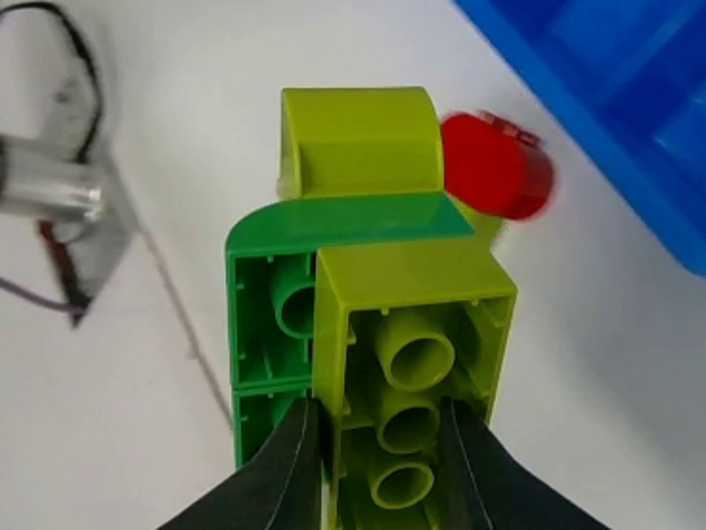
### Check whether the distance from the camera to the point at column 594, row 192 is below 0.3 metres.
No.

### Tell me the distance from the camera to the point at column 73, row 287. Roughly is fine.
Roughly 0.67 metres.

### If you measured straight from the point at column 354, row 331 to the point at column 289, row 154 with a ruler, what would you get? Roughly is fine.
Roughly 0.04 metres.

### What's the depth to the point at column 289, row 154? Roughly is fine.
Roughly 0.16 metres.

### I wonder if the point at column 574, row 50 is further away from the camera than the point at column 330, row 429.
Yes.

